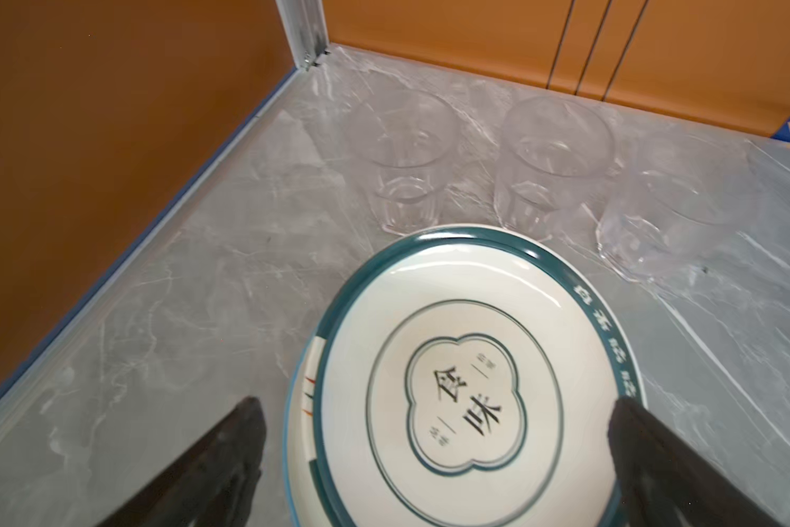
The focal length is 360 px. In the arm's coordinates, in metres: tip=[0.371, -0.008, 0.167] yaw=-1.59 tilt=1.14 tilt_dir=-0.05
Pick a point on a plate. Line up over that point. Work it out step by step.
Plate: pixel (468, 368)
Spot straight below the gripper: (424, 472)
Offset right in the picture ≈ 0.027 m
Offset up in the picture ≈ 0.051 m
Picture right, in the arm's axes = (cos(yaw), sin(yaw)) = (cos(-1.59), sin(-1.59)) = (-0.019, -1.000)
Picture up, in the arm's axes = (-sin(yaw), cos(yaw)) = (1.000, -0.019)
Move = offset right × picture right + offset up × picture up = 0.027 × (-0.019, -1.000) + 0.051 × (1.000, -0.019) = (0.050, -0.028) m
New position = tip + move = (0.371, -0.008) + (0.050, -0.028) = (0.421, -0.036) m
Distance to move = √(0.050² + (-0.028)²) = 0.057 m
Already lined up (within 0.02 m)? 0.057 ≥ 0.02, so no
